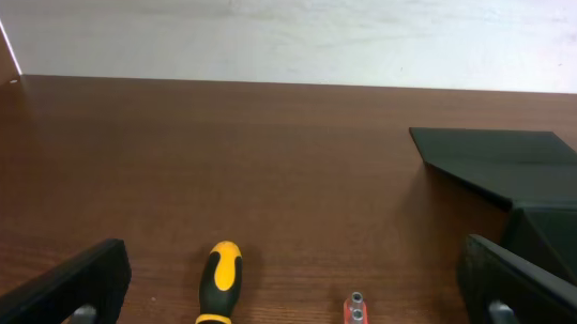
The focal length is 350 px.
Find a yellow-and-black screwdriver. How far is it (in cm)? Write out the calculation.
Location: (222, 276)
Opposite edges: (201, 281), (239, 285)
Apparent size = √((239 − 201)² + (285 − 281)²) = 38 px
True size ≈ 2.7 cm
Depth = focal length × true size ÷ apparent size = 350 × 2.7 ÷ 38 = 24.9 cm
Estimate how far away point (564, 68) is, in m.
0.59
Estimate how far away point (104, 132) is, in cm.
47.6
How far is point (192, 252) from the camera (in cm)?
30.4
